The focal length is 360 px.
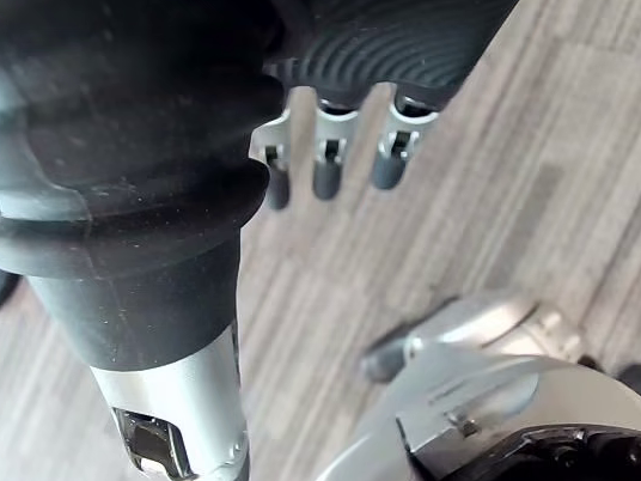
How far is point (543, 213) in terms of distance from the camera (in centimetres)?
53.1

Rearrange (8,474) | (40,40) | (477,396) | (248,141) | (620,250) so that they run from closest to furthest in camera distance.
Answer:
(40,40), (248,141), (477,396), (620,250), (8,474)

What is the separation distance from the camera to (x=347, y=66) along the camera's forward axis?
0.251 feet

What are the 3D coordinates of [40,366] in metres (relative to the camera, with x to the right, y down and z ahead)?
(-0.543, 0.245, 0.672)

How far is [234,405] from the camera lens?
143 mm

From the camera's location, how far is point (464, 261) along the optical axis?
21.27 inches

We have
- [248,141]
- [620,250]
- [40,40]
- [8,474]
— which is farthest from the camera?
[8,474]

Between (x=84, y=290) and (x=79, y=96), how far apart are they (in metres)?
0.038

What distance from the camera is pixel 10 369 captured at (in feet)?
2.251

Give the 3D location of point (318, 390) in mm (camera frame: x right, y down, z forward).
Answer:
(-3, 232, 558)

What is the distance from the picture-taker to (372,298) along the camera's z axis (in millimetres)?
559

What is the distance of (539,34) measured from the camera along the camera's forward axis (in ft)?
1.856

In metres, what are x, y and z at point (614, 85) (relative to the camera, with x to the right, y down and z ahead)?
(0.417, -0.220, 0.537)

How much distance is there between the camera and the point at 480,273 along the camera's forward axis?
1.752 ft

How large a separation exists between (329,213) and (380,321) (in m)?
0.186

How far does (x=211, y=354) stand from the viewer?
12.5 cm

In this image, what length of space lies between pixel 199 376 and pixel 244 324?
1.611 feet

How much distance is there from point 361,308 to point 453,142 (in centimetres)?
28.9

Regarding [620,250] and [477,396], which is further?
[620,250]

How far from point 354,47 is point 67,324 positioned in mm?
80

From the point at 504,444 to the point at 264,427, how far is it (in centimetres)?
49.2

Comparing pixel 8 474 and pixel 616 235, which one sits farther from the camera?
pixel 8 474

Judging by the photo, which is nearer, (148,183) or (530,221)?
(148,183)
